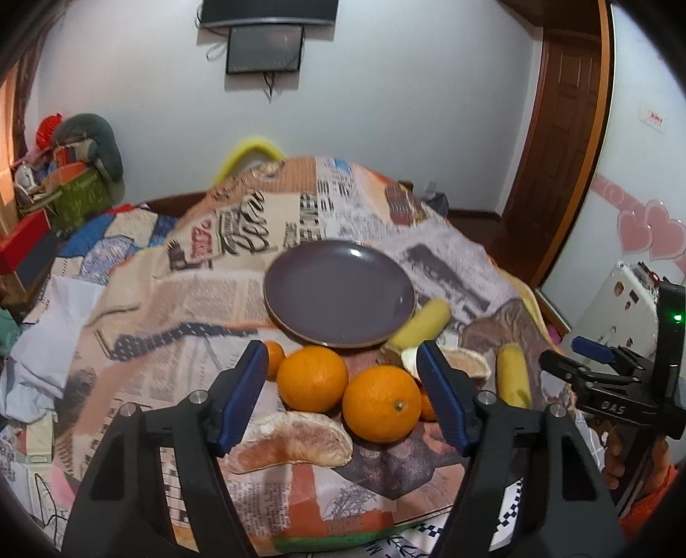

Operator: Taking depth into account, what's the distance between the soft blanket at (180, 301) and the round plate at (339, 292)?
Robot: around 20.6 cm
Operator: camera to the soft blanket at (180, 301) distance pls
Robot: around 28.4 cm
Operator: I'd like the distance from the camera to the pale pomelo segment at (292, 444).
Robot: around 17.1 cm
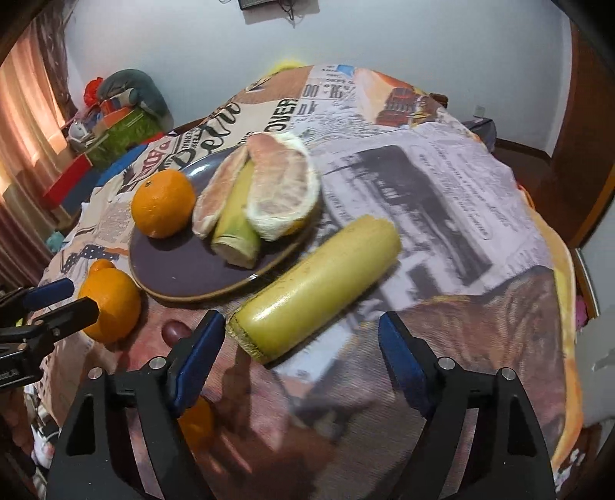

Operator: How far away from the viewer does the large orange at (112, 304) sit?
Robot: around 12.7 cm
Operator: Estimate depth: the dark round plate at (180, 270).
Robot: around 17.8 cm
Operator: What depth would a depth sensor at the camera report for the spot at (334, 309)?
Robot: around 12.0 cm
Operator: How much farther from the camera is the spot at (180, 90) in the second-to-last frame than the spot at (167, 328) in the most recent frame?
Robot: 82.3 cm
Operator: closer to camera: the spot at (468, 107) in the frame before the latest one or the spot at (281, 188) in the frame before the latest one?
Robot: the spot at (281, 188) in the frame before the latest one
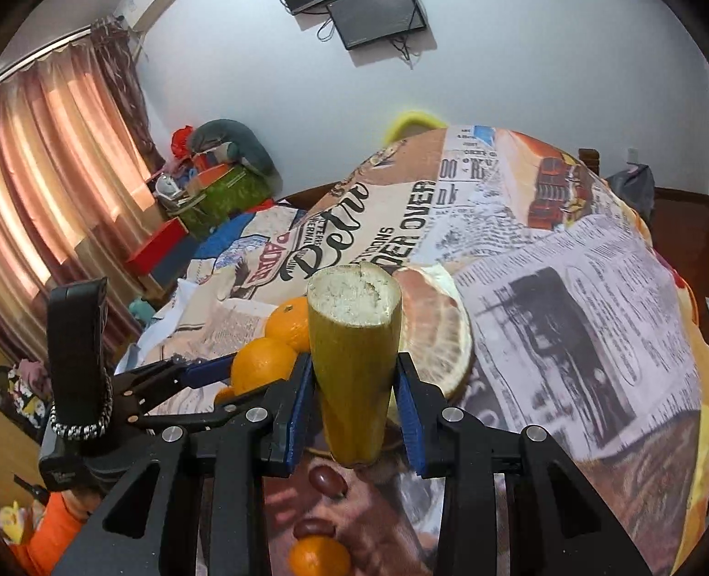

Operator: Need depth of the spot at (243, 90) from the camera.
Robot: around 125.8 cm
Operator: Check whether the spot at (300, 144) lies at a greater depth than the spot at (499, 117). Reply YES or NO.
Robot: YES
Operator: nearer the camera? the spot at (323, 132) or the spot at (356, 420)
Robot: the spot at (356, 420)
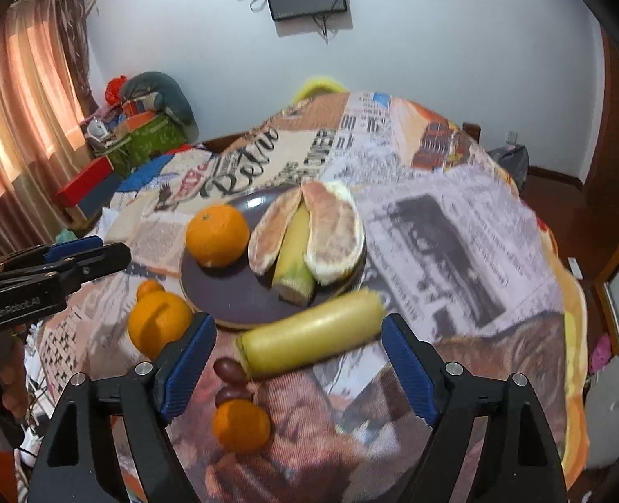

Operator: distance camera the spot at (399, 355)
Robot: around 9.0 cm
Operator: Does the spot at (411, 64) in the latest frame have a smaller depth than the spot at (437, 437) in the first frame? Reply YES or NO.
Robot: NO
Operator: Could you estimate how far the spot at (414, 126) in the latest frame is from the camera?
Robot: around 47.7 cm
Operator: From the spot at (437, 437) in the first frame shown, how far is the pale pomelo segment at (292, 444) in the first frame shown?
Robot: around 12.5 cm
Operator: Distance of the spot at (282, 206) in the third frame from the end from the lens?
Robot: around 15.4 cm
